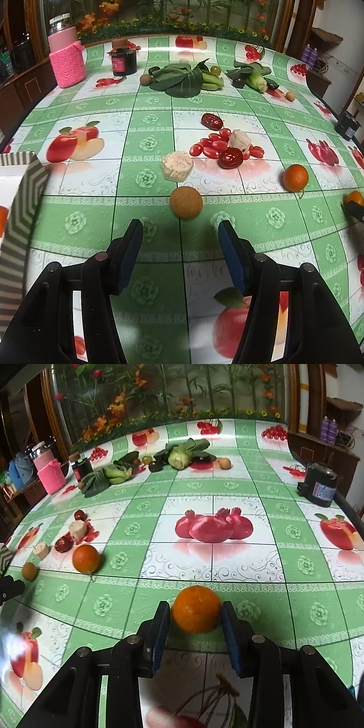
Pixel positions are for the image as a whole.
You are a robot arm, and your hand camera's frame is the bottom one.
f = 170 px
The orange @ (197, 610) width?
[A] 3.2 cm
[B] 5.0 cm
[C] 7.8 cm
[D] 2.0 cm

A

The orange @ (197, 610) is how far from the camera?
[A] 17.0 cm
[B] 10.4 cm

B

